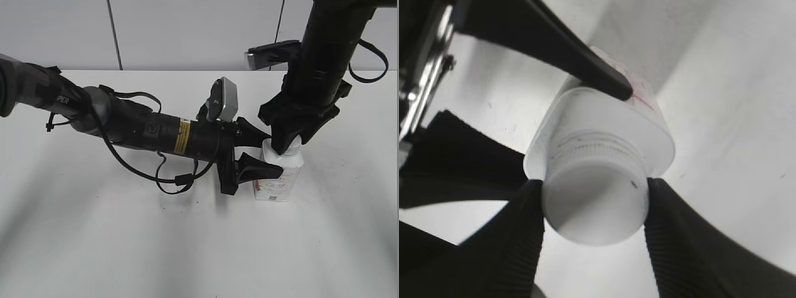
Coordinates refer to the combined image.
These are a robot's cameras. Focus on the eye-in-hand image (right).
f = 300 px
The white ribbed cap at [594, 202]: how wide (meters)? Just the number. 0.035
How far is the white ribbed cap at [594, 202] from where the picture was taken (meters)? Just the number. 0.103
